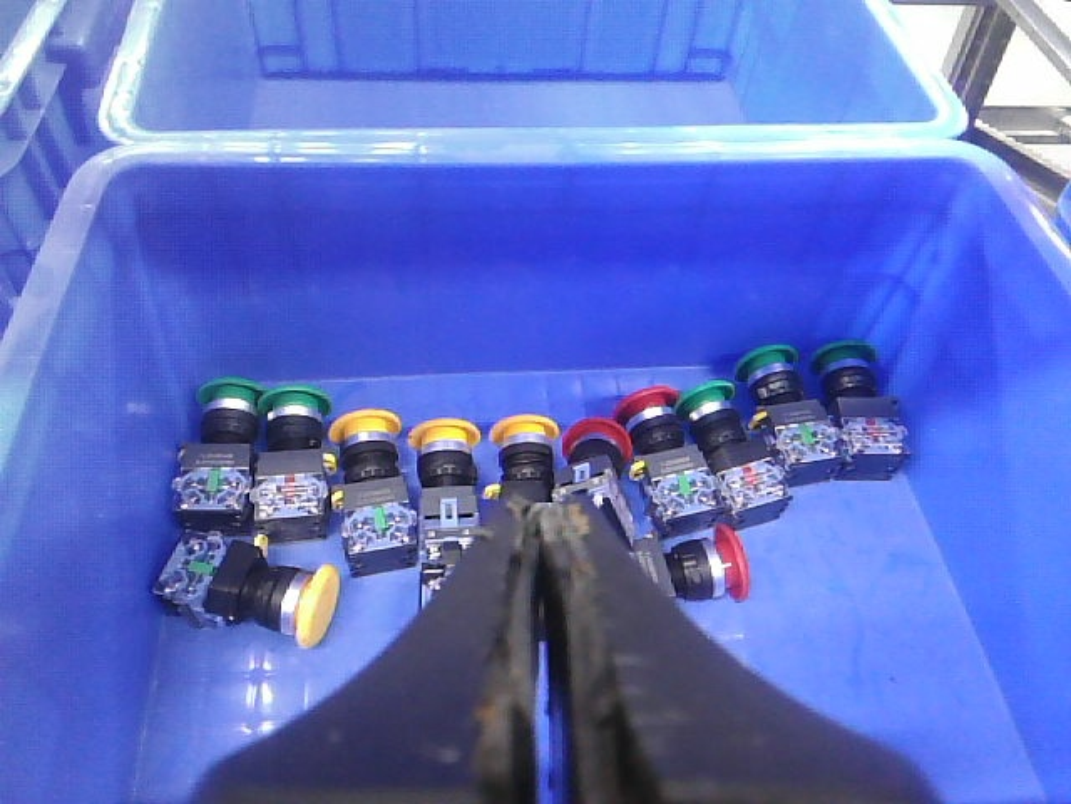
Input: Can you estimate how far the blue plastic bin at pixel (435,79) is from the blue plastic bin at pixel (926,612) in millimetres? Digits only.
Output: 533
